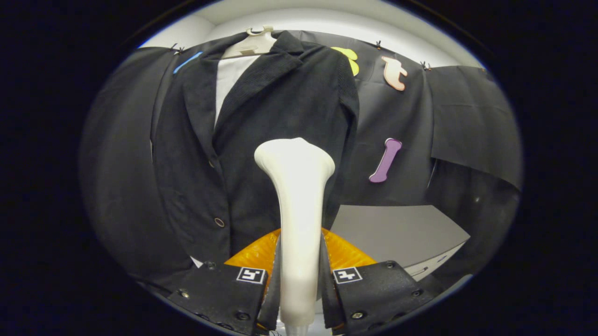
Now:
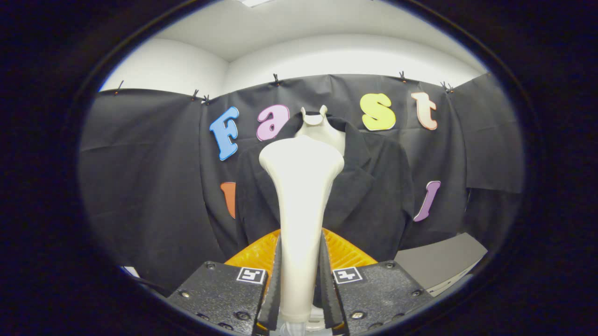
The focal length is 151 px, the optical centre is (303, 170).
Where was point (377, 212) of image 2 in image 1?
[295, 99]
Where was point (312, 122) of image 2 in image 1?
[254, 33]
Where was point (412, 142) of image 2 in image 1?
[374, 94]
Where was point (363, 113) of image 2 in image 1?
hidden
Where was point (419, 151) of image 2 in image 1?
[380, 103]
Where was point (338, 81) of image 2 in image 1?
[309, 36]
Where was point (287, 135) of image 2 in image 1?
[225, 44]
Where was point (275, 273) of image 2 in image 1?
on the gripper
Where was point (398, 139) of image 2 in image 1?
[357, 88]
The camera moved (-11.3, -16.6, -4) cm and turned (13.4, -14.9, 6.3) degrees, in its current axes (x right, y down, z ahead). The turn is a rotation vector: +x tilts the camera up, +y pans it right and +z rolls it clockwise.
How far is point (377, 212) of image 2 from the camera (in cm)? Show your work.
In image 1: (295, 99)
Lens distortion: too large to triangulate
Estimated depth ≈ 26.0 cm
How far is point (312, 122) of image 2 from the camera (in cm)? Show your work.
In image 1: (254, 33)
Lens distortion: too large to triangulate
Estimated depth ≈ 30.7 cm
